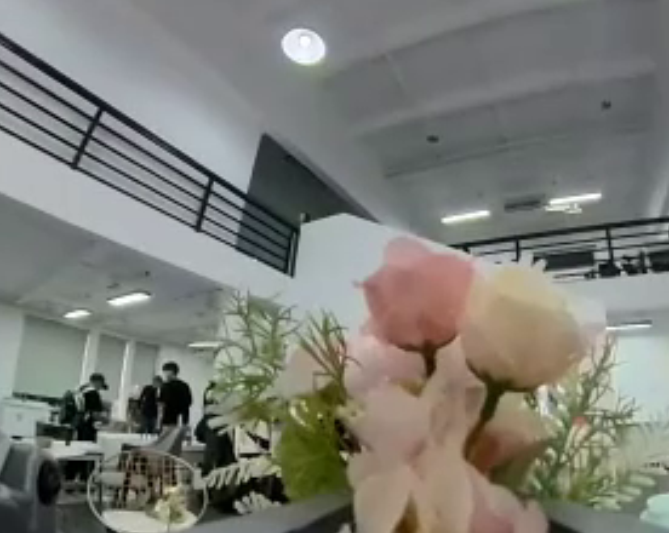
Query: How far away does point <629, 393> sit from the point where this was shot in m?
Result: 4.30 m
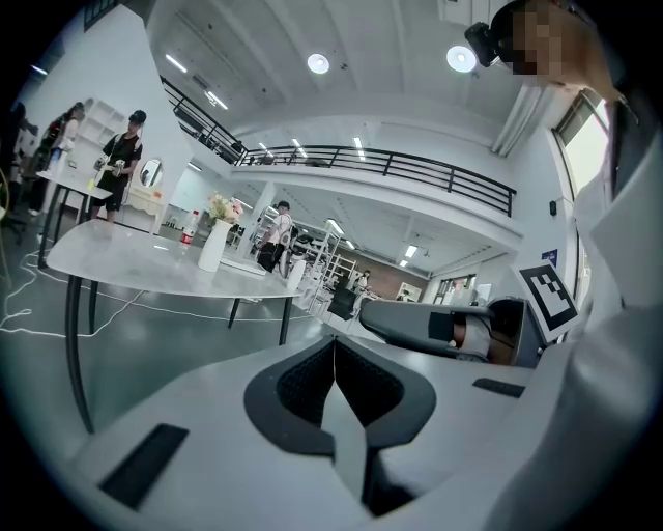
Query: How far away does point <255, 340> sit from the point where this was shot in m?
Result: 1.44 m
